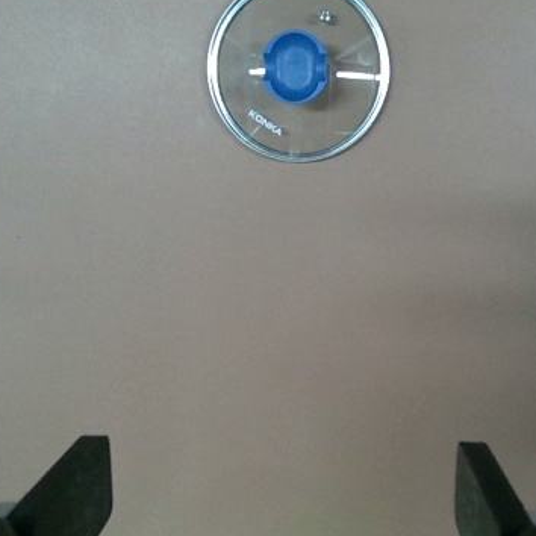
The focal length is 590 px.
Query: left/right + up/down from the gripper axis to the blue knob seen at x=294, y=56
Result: Move the gripper 13 mm left and 201 mm up.
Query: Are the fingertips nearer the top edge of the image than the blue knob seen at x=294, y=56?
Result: No.
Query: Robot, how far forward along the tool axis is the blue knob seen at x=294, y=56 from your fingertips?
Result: Looks like 361 mm.
